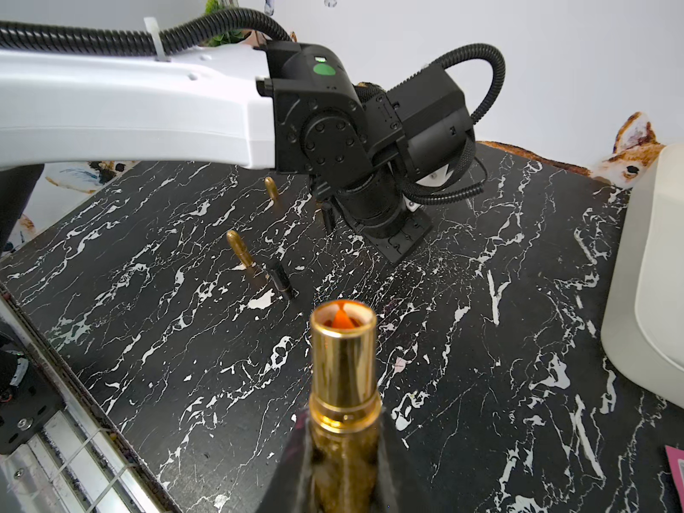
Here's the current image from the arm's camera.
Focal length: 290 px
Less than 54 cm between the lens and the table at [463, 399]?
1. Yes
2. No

1.

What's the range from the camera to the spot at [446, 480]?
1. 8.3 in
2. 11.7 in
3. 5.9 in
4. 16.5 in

2.

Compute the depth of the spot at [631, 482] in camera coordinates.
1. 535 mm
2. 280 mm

2.

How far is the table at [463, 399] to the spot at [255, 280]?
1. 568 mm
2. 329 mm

2.

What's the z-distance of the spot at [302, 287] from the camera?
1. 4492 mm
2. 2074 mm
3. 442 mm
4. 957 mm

3.

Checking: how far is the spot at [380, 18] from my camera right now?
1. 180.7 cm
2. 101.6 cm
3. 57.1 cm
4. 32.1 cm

3.

